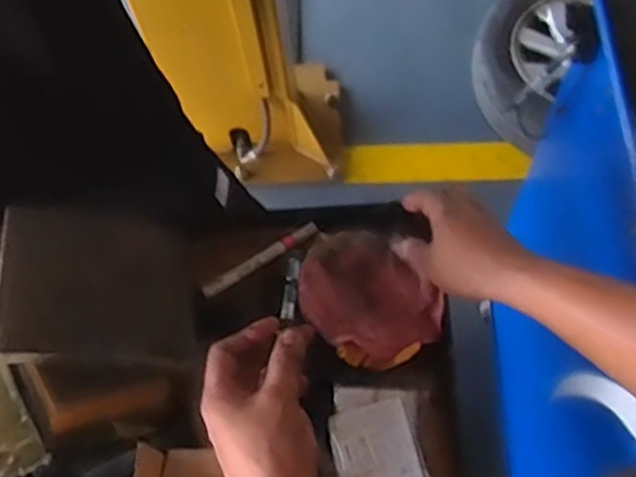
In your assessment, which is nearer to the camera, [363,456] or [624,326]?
[624,326]

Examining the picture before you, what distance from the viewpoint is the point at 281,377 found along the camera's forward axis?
0.49 metres

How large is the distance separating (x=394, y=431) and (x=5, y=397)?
35.6 cm

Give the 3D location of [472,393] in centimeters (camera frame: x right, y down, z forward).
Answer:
(29.2, 28.7, 133.7)

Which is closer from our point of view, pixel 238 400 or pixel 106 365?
pixel 238 400

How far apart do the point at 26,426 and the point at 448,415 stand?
1.243ft

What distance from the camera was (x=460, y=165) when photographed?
5.259 ft

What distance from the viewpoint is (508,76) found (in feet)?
5.61

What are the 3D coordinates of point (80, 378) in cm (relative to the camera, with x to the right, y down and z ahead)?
(-19.7, 11.5, 61.3)

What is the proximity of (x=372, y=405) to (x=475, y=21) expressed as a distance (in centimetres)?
133.7

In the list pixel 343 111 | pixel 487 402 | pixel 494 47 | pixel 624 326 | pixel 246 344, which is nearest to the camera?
pixel 624 326

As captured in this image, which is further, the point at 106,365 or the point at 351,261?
the point at 351,261

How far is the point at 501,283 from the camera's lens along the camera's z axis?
528 mm

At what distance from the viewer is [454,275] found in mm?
556

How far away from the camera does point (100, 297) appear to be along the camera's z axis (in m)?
0.66

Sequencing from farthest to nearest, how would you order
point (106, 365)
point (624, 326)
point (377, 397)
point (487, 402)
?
1. point (487, 402)
2. point (377, 397)
3. point (106, 365)
4. point (624, 326)

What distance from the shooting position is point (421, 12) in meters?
1.79

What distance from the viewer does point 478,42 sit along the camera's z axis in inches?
67.95

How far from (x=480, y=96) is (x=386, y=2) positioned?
1.150 ft

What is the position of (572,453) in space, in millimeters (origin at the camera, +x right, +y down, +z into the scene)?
(455, 380, 1269)

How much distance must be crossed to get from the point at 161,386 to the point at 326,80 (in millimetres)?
1264

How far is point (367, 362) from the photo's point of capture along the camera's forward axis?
696 mm

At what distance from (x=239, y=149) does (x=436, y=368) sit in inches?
43.32
